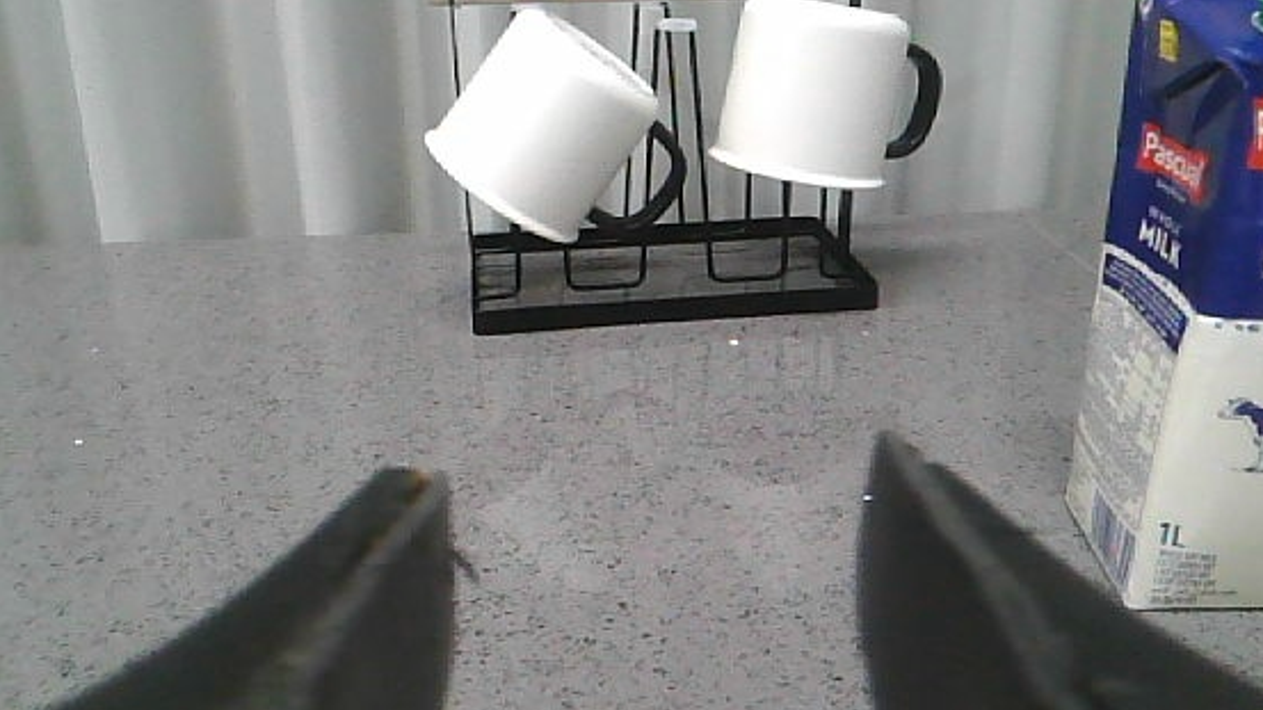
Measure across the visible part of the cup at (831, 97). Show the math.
Actual size ≈ 8.8 cm
Edge pixels: (812, 184), (851, 8)
Size in the image = sqrt((851 - 812)^2 + (184 - 8)^2) = 180 px
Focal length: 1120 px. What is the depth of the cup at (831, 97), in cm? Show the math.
Depth = focal length * actual size / size in the image = 1120 * 8.8 / 180 = 54.8 cm
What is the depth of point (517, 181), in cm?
54.9
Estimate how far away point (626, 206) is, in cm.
68.2
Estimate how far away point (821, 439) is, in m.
0.500
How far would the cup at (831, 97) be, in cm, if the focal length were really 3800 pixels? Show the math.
Depth = focal length * actual size / size in the image = 3800 * 8.8 / 180 = 185.8 cm
